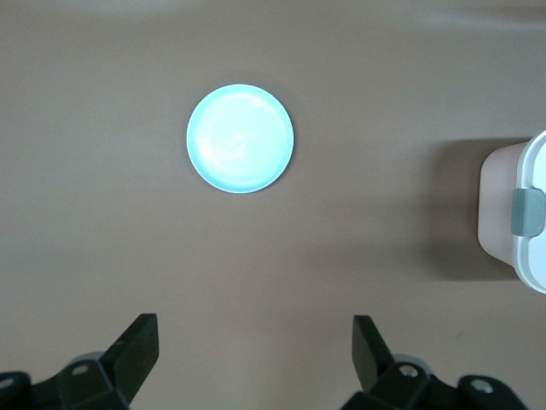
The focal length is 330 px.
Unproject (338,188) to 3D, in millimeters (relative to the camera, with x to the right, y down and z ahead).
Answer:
(113, -37, 597)

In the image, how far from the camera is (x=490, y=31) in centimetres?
56.4

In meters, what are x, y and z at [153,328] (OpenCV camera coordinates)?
(-0.054, 0.053, 0.145)

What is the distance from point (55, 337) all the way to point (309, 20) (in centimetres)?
75.5

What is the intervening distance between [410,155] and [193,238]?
42.2 cm

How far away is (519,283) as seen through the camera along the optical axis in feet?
2.008

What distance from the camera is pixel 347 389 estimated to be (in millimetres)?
640

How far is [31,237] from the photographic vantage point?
0.613 m

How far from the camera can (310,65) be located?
57.4 cm

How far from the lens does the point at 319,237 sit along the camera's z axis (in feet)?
1.992

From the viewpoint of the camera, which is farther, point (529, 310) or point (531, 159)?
point (529, 310)

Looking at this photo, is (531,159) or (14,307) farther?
(14,307)

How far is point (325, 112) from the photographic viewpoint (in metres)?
0.582

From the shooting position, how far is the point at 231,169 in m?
0.590

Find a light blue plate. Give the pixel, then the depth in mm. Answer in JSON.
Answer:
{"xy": [240, 138], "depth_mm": 584}

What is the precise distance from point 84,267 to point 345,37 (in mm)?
633

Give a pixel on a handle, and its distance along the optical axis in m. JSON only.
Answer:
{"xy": [524, 213], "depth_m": 0.441}

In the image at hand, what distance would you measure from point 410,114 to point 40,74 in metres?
0.659

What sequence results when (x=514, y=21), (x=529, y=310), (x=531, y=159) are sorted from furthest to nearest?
(x=529, y=310) → (x=514, y=21) → (x=531, y=159)
